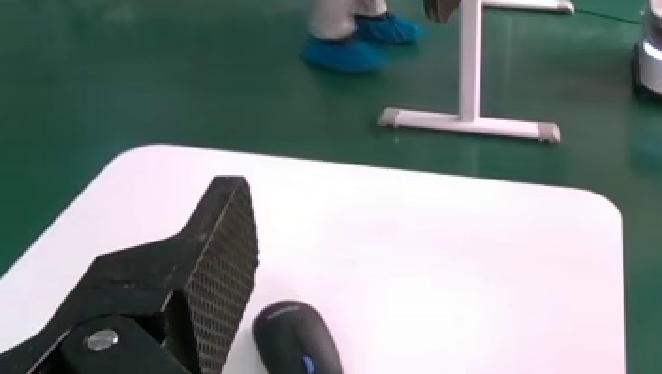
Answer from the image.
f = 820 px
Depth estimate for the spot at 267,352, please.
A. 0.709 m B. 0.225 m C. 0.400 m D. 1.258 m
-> A
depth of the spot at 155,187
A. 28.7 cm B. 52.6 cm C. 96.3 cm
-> C
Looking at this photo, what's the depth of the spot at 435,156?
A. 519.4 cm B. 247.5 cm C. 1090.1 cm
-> B
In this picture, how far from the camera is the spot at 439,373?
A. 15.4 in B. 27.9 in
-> B
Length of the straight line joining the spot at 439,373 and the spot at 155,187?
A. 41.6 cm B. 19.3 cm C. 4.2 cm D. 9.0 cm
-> A
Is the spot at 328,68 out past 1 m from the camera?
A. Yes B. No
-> A
